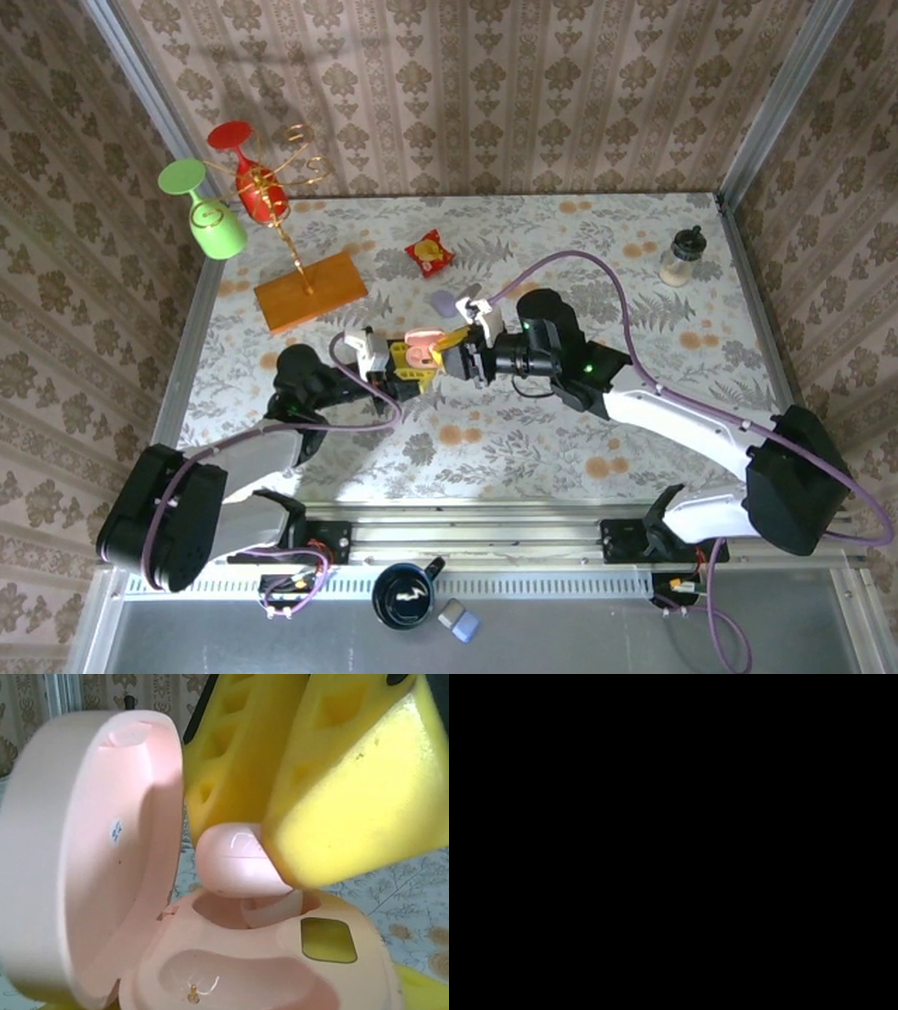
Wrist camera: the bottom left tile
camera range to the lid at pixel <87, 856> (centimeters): 7
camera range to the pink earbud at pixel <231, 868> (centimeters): 8
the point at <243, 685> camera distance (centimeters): 11
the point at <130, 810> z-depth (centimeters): 8
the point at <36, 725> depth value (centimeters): 83
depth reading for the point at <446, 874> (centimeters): 52
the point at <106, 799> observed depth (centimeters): 7
